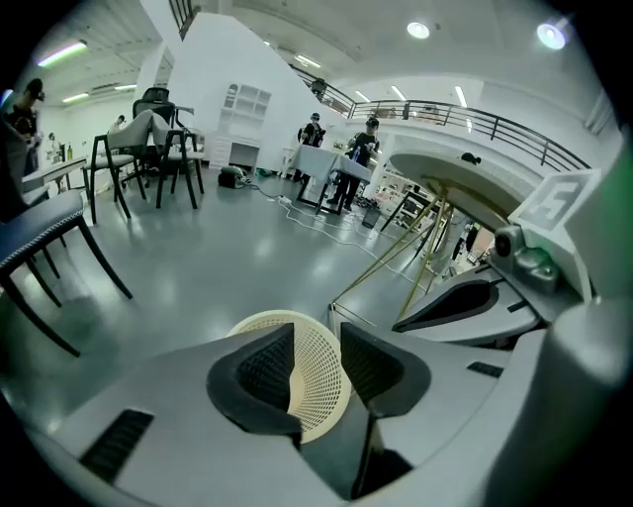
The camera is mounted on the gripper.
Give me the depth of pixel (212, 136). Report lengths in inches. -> ~99.6 in
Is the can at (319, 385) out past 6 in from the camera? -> Yes
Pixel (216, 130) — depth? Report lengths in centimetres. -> ~248.2 cm
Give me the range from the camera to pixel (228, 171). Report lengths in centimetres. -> ~176.2 cm
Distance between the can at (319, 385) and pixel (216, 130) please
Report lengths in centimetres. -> ~443.0 cm
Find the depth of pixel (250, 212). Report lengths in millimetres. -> ~1418 mm
